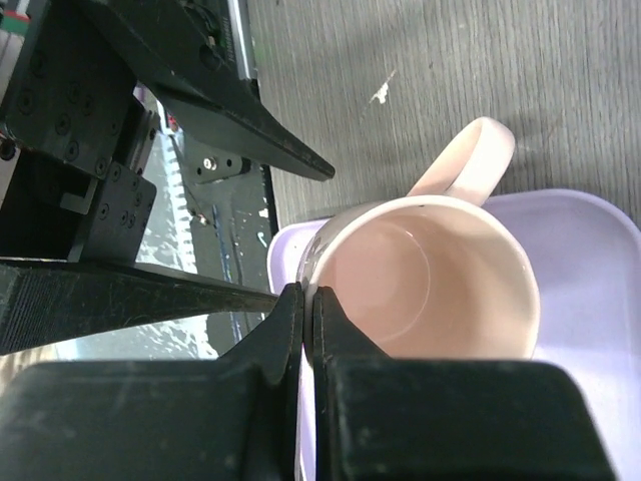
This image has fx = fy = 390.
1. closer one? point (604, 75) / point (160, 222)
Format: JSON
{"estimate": "point (604, 75)"}
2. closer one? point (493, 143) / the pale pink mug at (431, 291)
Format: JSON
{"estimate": "point (493, 143)"}
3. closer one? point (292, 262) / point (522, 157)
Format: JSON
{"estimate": "point (522, 157)"}
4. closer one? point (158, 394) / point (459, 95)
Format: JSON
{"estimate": "point (158, 394)"}
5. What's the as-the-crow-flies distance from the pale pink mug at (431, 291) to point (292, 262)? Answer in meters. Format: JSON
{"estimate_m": 0.124}
